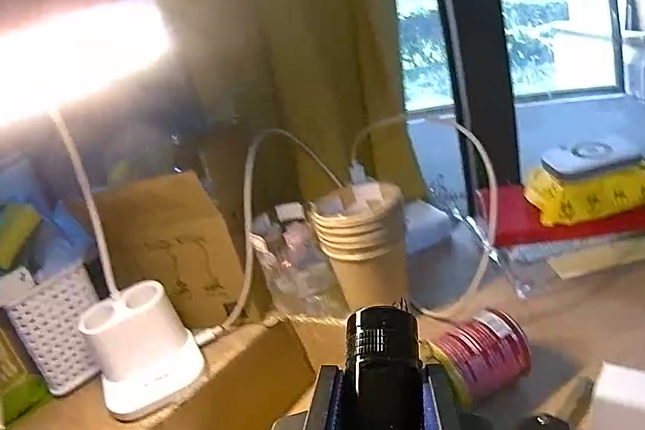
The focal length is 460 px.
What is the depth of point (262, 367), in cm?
30.9
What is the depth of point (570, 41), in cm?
202.7
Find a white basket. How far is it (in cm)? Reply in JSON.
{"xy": [46, 316], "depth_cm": 34.5}
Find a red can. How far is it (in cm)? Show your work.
Position in the image: (483, 353)
Opposite edges: (465, 322), (502, 387)
Size in the image = sqrt((502 - 465)^2 + (387 - 322)^2) = 75 px
Physical size ≈ 4.9 cm
Distance = focal length * physical size / size in the image = 460 * 4.9 / 75 = 30.1 cm
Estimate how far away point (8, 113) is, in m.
0.19
